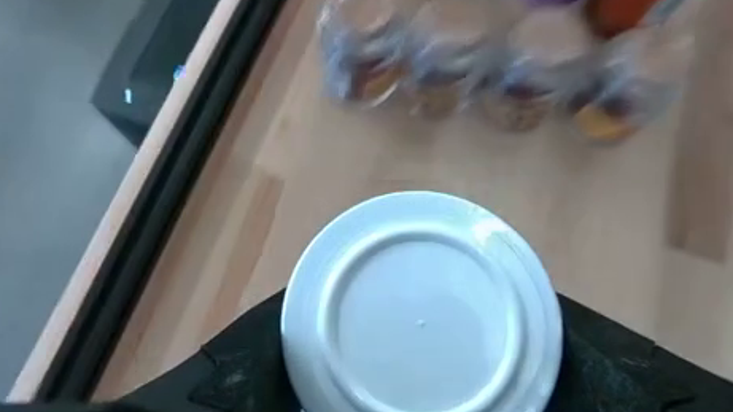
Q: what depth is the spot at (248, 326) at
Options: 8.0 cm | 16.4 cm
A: 8.0 cm
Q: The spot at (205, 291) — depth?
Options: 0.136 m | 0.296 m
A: 0.296 m
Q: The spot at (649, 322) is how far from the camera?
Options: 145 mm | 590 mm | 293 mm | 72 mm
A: 293 mm
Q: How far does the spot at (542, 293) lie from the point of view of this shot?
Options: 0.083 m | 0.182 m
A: 0.083 m
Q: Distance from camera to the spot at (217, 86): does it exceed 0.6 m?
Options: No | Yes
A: No
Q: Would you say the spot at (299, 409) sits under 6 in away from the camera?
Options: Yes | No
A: Yes
